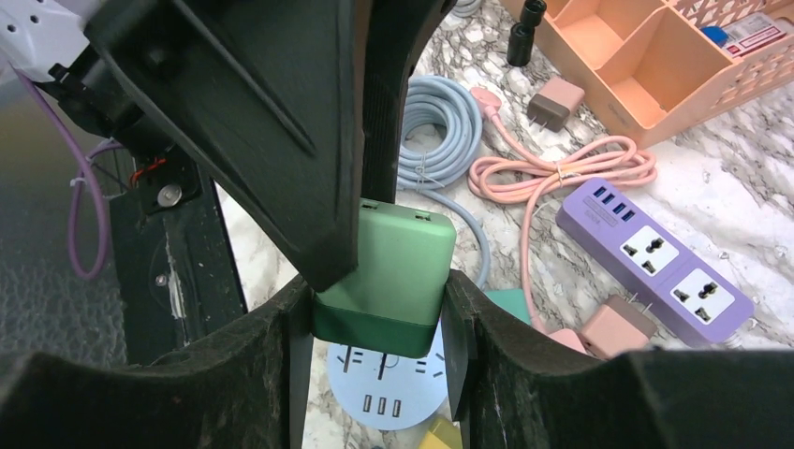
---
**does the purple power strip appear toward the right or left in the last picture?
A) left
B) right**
B

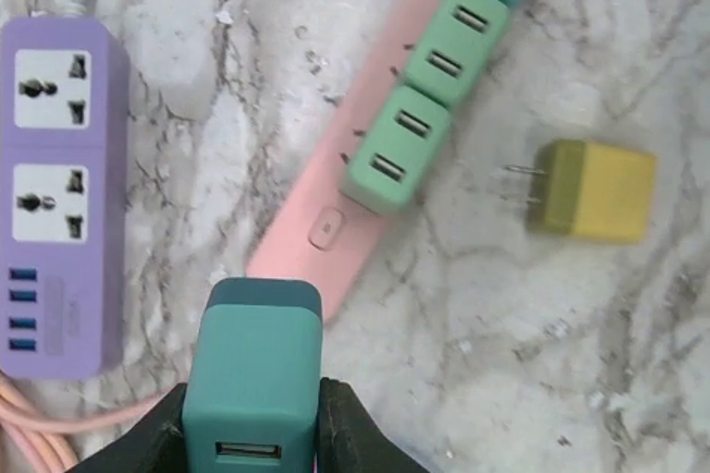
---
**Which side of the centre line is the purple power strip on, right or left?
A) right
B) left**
B

